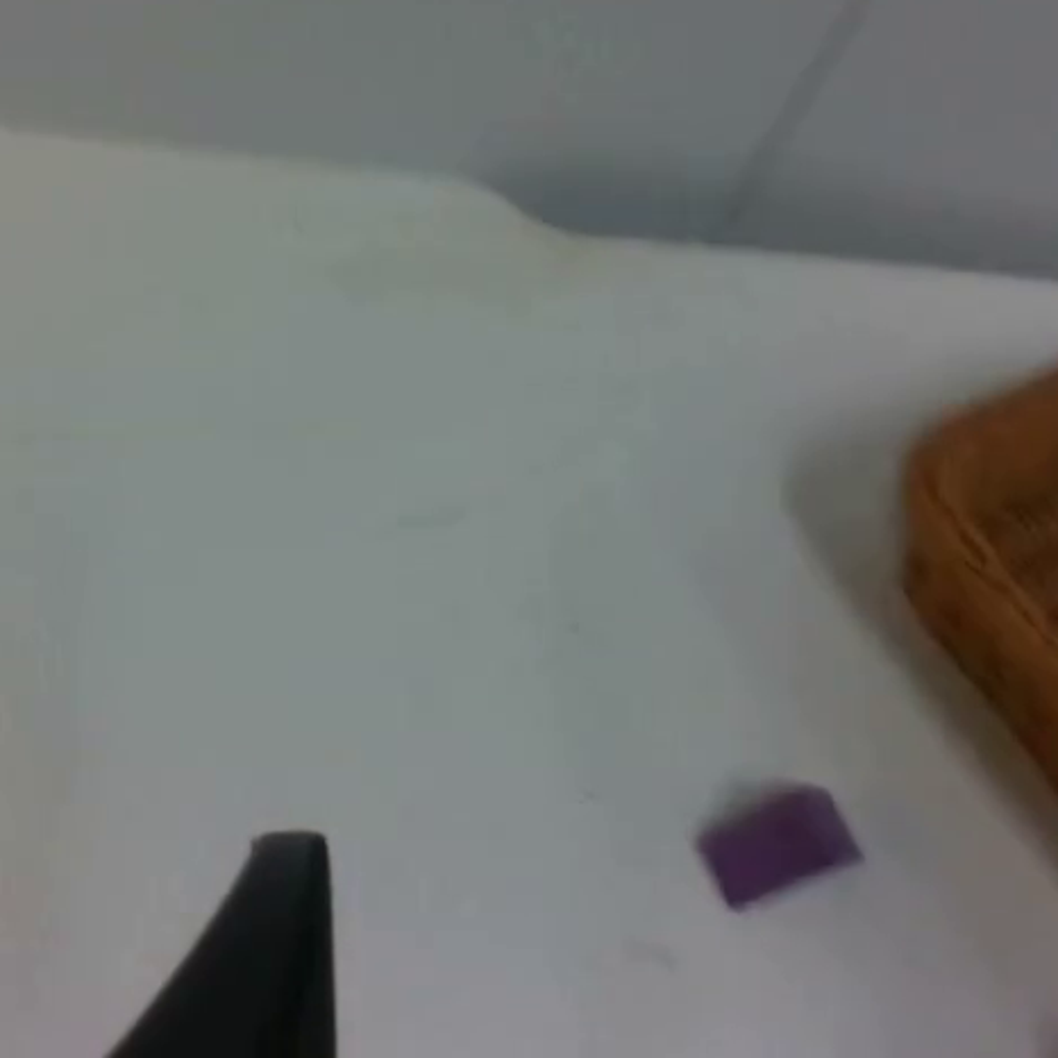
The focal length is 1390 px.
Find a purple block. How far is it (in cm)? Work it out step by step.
Position in the image: (793, 836)
Edges: (715, 877), (839, 815)
Span in the image = sqrt((839 - 715)**2 + (877 - 815)**2) = 139 px
Real span ~ 4.9 cm
Depth = focal length * real span / span in the image = 1390 * 4.9 / 139 = 49.0 cm
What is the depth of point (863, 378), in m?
0.629
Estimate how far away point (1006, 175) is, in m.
0.699
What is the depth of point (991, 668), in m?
0.531
